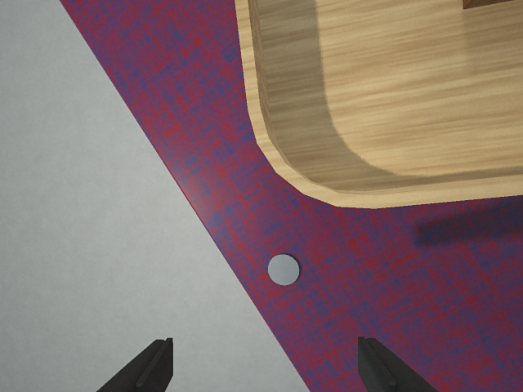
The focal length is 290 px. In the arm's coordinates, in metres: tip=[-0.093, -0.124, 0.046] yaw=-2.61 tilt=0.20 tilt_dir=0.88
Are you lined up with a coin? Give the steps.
Coin: at (283, 269)
Spot straight below the gripper: (292, 263)
Error right in the picture ≈ -0.006 m
Error up in the picture ≈ -0.004 m
Picture right, in the arm's axes = (cos(yaw), sin(yaw)) = (cos(-2.61), sin(-2.61)) = (-0.862, -0.507)
Picture up, in the arm's axes = (-sin(yaw), cos(yaw)) = (0.507, -0.862)
Move = error right × picture right + error up × picture up = -0.006 × (-0.862, -0.507) + (-0.004) × (0.507, -0.862) = (0.003, 0.006) m
Target = tip + move = (-0.093, -0.124) + (0.003, 0.006) = (-0.090, -0.118) m
Distance to move = √(0.003² + 0.006²) = 0.007 m
Lined up (within 0.02 m)? 0.007 < 0.02, so yes
